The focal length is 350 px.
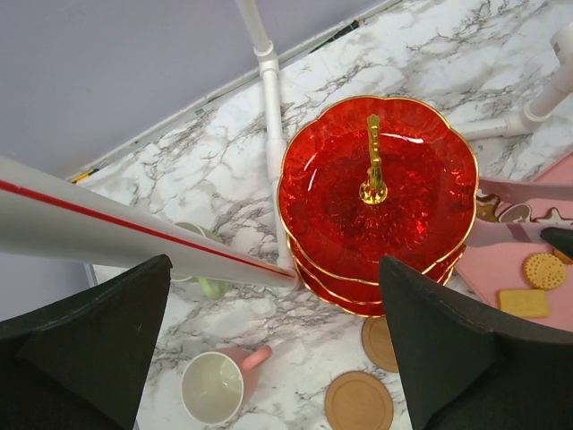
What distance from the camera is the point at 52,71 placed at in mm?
472

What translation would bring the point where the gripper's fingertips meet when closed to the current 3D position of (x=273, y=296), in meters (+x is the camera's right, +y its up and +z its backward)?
(-0.017, -0.096, -0.379)

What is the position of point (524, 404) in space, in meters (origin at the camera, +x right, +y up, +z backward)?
(0.041, -0.032, -0.060)

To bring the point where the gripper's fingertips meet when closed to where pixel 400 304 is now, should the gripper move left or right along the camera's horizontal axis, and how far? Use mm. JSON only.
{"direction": "right", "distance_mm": 45}

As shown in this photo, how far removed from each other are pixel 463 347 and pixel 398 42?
61.4 cm

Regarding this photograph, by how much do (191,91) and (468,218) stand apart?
20.65 inches

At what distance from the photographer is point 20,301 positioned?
0.502 metres

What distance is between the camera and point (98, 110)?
56.6 centimetres

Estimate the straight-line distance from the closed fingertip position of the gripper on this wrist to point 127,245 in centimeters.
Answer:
5.8

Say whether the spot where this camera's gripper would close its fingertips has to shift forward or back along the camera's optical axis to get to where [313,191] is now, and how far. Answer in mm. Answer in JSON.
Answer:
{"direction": "forward", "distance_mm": 157}

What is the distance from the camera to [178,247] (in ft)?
0.545

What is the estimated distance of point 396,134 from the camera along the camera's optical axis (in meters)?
0.298

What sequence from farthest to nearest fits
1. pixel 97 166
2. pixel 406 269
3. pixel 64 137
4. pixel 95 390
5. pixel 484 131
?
pixel 97 166 → pixel 64 137 → pixel 484 131 → pixel 406 269 → pixel 95 390

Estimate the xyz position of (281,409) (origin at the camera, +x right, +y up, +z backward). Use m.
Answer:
(-0.011, -0.268, -0.490)

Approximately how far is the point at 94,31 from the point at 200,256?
1.380 feet

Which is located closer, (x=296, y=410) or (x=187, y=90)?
(x=296, y=410)

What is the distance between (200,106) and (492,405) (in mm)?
650

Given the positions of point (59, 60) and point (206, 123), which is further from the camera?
point (206, 123)

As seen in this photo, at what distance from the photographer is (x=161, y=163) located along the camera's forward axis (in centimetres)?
62.2

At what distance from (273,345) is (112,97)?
0.461 meters

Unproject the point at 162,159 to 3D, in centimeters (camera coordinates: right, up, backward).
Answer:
(-22.6, 10.7, -62.3)

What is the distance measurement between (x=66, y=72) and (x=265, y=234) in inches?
14.24

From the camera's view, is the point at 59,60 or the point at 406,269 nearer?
the point at 406,269

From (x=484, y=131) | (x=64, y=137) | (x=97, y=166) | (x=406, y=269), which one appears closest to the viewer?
(x=406, y=269)

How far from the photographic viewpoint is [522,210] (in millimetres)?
477

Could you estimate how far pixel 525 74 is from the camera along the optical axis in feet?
1.720

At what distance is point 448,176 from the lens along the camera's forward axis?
27.3cm
